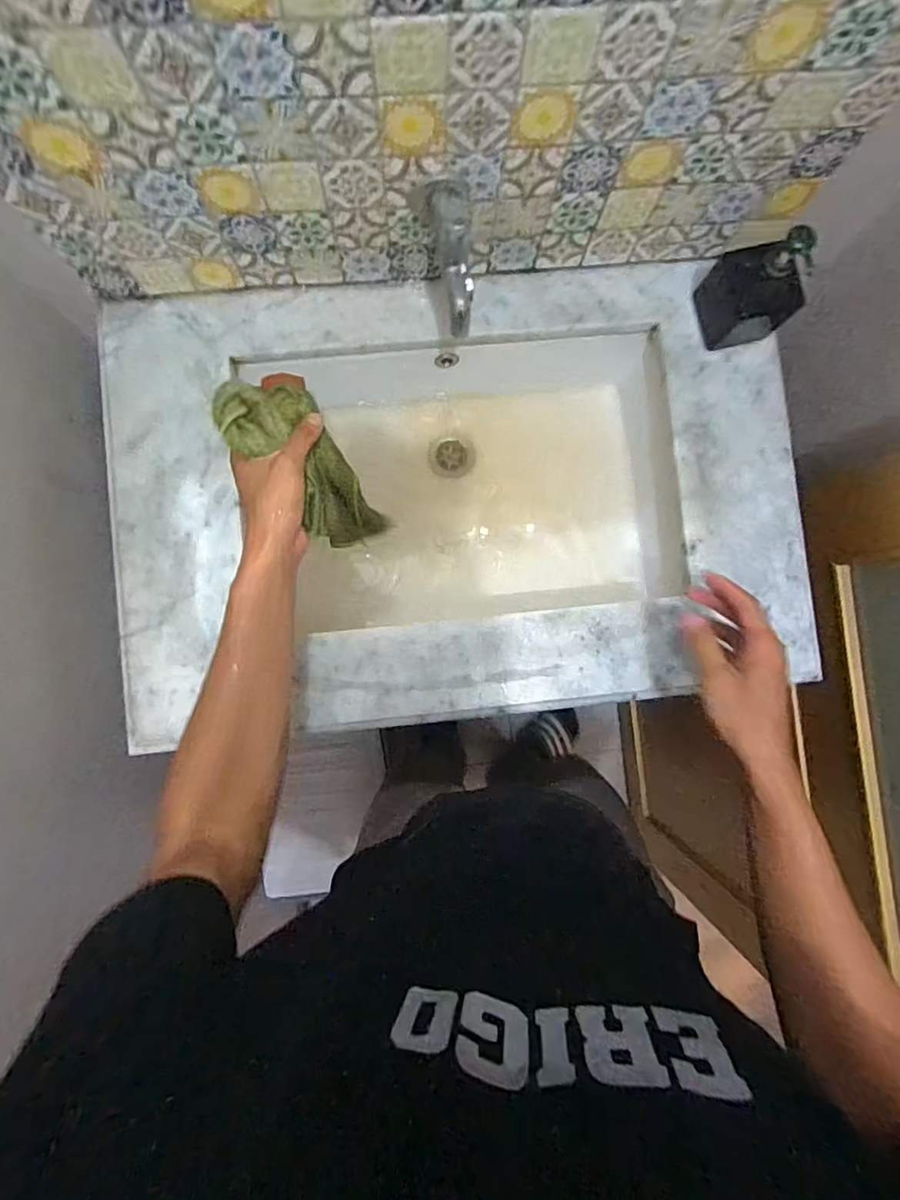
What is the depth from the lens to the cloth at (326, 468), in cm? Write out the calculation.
Opposite edges: (237, 380), (340, 548)
Physical size across the line of sight ≈ 17.6 cm
Size in the image = √((340 - 237)² + (548 - 380)²) = 197 px
Focal length ≈ 560 px
Distance = focal length × physical size / size in the image = 560 × 17.6 / 197 = 50.0 cm
